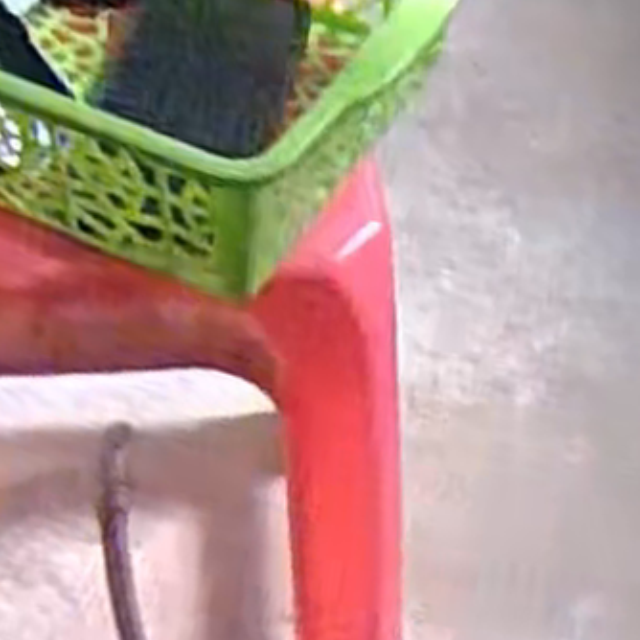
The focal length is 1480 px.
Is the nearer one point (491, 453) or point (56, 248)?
point (56, 248)

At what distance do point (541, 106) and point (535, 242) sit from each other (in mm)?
224

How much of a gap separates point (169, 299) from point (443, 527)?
19.38 inches

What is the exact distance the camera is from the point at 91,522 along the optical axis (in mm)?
1071

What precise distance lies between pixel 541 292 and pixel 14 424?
45.4 centimetres

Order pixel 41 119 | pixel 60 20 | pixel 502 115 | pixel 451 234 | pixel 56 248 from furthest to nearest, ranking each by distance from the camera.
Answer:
pixel 502 115 > pixel 451 234 > pixel 60 20 > pixel 56 248 > pixel 41 119

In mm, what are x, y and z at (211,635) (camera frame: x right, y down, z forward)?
(-78, 227, 1063)

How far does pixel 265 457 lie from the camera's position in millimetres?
1099

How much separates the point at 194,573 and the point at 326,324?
1.625 ft

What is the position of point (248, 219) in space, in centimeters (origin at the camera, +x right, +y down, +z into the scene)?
(-2.6, -3.7, 54.7)

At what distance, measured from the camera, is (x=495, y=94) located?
150.6 centimetres

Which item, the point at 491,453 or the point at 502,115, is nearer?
the point at 491,453

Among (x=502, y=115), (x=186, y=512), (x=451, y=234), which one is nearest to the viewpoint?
(x=186, y=512)

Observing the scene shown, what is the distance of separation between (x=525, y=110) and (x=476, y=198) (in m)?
0.162

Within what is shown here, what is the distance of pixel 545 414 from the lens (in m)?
1.155

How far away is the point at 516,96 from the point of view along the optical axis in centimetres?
150.5

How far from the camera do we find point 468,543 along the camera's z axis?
3.468 feet

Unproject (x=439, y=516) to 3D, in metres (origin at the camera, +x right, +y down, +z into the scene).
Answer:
(0.087, 0.143, 1.073)

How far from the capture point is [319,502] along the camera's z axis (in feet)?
2.283

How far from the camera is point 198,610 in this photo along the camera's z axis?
106.9 cm

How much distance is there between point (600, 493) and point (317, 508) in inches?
18.01

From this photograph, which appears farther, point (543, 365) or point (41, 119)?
point (543, 365)

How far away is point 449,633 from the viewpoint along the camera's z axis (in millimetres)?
1008
